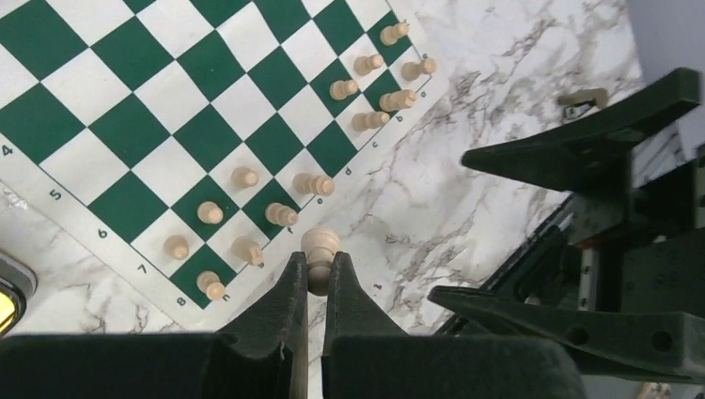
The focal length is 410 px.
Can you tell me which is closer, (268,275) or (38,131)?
(38,131)

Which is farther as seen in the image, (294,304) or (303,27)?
(303,27)

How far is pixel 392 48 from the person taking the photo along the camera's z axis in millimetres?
377

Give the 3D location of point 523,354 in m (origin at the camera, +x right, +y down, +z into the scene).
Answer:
(0.014, 0.013, 0.033)

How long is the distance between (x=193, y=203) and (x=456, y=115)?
27.3 centimetres

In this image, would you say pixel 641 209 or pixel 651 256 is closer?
pixel 651 256

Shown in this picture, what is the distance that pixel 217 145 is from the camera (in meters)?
0.306

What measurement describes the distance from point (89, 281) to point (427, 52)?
34.5 cm

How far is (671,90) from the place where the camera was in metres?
0.188

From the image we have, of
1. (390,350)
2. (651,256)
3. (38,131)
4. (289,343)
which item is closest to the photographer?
(390,350)

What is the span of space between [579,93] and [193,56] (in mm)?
448

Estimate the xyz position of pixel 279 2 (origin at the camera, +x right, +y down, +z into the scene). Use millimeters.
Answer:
(-57, -155, 320)

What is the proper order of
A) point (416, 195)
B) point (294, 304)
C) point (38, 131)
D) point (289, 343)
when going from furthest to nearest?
point (416, 195) → point (38, 131) → point (294, 304) → point (289, 343)

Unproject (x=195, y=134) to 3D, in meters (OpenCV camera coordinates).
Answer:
(-0.115, -0.048, 0.297)

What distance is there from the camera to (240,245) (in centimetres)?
30.9

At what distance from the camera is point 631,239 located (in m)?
0.221

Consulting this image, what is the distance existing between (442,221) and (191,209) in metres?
0.249

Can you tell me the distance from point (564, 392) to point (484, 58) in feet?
1.497

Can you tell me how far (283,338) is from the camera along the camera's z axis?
7.2 centimetres

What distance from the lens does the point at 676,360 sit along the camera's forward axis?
142 mm

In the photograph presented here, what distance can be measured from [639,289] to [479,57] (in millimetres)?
313

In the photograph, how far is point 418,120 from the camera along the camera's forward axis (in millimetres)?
399

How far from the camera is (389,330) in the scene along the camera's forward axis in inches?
3.11
